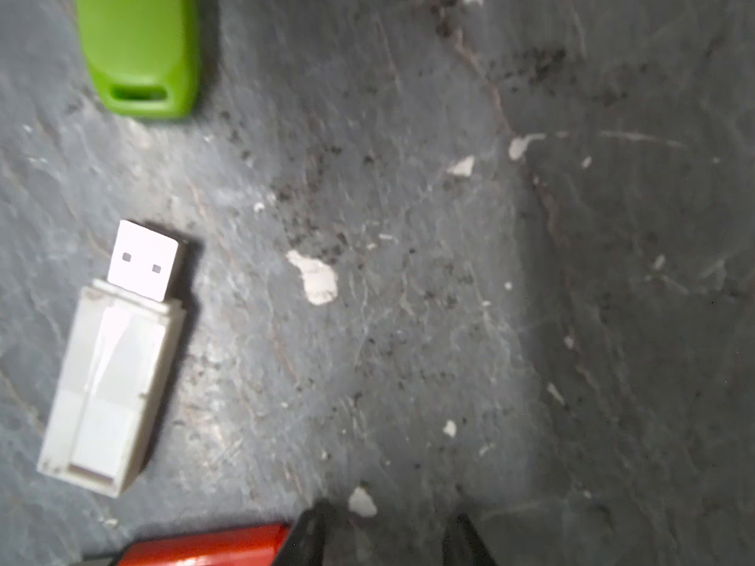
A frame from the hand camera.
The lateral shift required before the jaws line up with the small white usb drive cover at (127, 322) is 54 mm left.
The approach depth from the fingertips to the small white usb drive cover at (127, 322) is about 8 mm.
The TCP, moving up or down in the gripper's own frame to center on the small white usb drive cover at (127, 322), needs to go 48 mm up.
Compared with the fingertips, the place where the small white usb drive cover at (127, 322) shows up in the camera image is higher.
